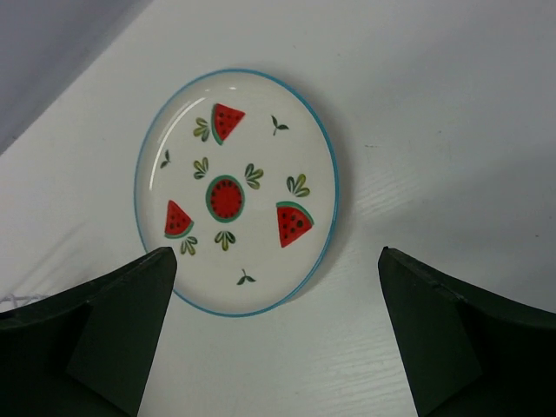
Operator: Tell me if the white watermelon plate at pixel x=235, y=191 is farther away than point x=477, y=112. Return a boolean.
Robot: True
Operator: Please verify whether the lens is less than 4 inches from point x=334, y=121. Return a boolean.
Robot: False
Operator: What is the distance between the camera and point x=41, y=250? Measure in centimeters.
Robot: 43.8 centimeters
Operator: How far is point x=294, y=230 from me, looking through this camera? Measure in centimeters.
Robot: 26.7 centimeters
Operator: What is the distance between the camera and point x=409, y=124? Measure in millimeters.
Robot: 231 millimeters
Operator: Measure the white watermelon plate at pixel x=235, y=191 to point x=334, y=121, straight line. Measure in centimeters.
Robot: 10.0 centimeters
